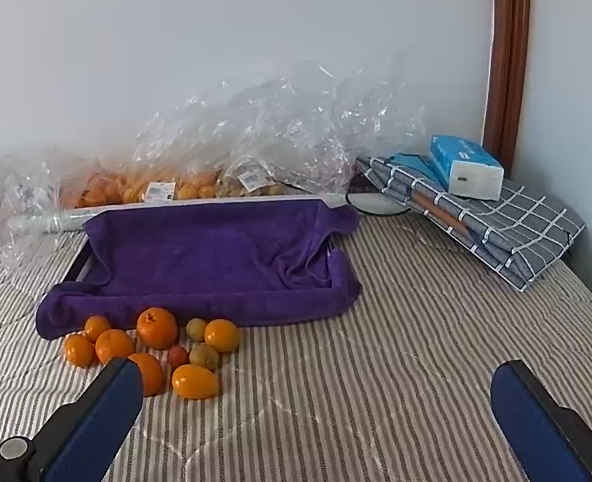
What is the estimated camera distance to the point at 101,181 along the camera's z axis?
0.68 meters

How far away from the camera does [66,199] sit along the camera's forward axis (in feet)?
1.95

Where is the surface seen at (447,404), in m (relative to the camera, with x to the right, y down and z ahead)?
(0.133, 0.146, 0.328)

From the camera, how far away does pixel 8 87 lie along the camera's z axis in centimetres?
60.9

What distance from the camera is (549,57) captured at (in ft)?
1.89

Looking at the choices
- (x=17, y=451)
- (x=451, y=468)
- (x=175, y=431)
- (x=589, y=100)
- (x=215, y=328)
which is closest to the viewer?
(x=17, y=451)

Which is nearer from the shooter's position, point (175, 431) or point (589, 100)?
point (175, 431)

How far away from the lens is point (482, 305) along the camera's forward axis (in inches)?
17.33

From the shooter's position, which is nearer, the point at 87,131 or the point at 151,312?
the point at 151,312

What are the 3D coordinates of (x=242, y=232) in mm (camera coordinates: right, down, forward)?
(-75, -12, 570)

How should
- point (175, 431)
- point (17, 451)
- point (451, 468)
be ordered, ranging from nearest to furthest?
point (17, 451), point (451, 468), point (175, 431)

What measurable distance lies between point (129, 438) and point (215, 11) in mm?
635

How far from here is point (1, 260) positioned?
538 millimetres

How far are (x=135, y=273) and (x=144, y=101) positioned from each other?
0.34 m

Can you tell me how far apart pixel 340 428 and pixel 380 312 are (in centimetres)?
15.5

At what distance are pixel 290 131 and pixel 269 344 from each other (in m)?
0.38

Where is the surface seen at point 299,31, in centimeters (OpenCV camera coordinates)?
(0.2, -36.2, 64.5)

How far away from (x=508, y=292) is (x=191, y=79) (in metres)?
0.60

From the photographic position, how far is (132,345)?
38.0 centimetres

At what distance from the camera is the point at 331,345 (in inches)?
15.81

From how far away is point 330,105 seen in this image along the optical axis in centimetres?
57.6

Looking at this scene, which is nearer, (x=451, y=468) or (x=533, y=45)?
(x=451, y=468)

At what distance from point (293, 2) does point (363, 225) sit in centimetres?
40.0
